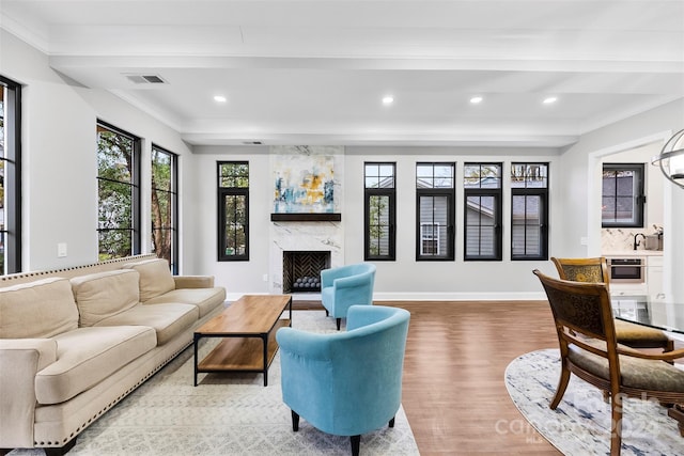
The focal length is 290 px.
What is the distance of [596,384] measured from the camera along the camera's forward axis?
1.76 metres

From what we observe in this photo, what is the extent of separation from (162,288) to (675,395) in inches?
174

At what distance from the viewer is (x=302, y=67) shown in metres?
2.65

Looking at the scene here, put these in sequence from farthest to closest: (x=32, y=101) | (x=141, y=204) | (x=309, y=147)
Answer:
(x=309, y=147)
(x=141, y=204)
(x=32, y=101)

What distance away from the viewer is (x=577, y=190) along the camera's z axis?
4.75 metres

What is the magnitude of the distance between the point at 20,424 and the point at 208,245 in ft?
12.2

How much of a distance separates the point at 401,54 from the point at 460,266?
12.3 feet

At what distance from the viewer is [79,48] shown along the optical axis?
2.55m

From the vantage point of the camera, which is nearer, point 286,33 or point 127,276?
point 286,33

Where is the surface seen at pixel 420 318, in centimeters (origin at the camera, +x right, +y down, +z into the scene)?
(113, 130, 414)

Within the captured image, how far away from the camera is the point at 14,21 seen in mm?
2268

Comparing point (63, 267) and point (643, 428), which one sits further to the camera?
point (63, 267)

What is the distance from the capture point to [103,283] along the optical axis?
8.68 ft

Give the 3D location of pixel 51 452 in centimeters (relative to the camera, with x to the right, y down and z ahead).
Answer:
(-162, 125, 161)

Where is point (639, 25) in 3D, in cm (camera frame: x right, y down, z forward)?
(249, -170, 242)

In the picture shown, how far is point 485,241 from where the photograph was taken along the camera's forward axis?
5258 millimetres

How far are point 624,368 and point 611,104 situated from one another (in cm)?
381

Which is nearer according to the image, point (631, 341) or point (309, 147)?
point (631, 341)

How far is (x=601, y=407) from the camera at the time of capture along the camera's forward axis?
84.7 inches

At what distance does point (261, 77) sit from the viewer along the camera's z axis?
9.73ft

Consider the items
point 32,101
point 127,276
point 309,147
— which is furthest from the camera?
point 309,147

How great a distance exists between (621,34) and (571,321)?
2599 millimetres

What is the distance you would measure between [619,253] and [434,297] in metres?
3.14
